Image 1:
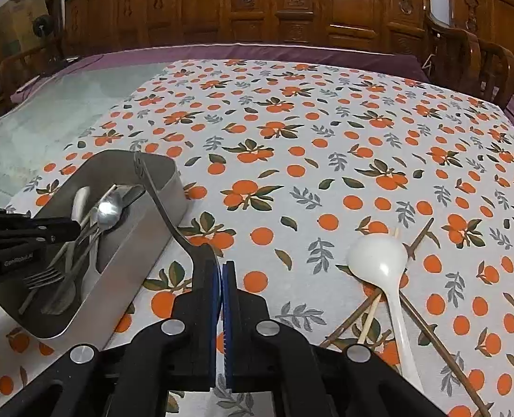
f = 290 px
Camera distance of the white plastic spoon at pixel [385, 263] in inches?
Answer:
8.7 inches.
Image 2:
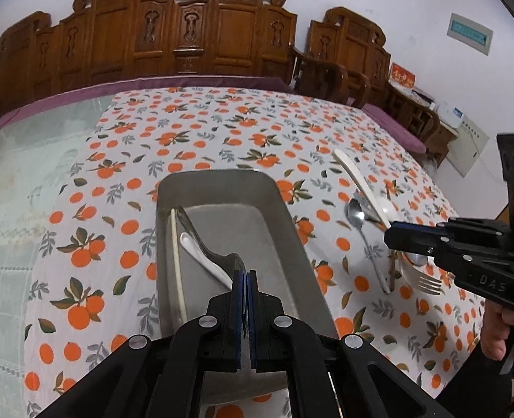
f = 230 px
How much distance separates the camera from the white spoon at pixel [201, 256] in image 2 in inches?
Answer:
8.5 inches.
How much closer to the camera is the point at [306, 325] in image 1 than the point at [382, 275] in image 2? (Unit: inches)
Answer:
1.5 inches.
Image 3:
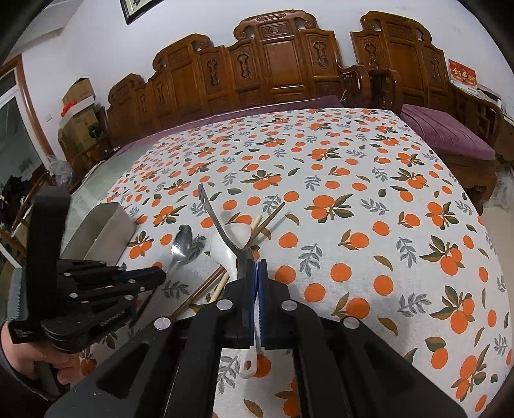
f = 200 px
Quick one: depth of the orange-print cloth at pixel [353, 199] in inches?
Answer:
9.2 inches.
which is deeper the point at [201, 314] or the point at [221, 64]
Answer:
The point at [221, 64].
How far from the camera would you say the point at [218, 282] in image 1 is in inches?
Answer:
4.3 inches.
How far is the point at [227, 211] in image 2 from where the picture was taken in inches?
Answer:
10.5 inches.
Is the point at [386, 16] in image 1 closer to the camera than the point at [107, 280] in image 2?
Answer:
No.
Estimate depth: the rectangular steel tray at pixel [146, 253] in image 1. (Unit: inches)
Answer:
9.3 inches.
